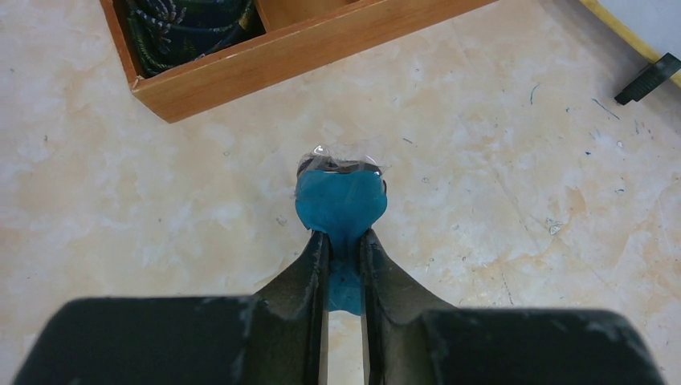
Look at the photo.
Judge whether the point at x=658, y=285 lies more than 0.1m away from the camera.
Yes.
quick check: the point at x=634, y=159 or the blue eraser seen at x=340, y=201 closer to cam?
The blue eraser seen at x=340, y=201.
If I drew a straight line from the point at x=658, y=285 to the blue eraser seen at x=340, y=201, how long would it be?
~0.249m.
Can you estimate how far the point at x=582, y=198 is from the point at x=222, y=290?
~0.259m.
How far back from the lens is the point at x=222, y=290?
~0.229m.
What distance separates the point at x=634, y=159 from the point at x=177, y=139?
~0.332m.
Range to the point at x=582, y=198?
~0.245m.
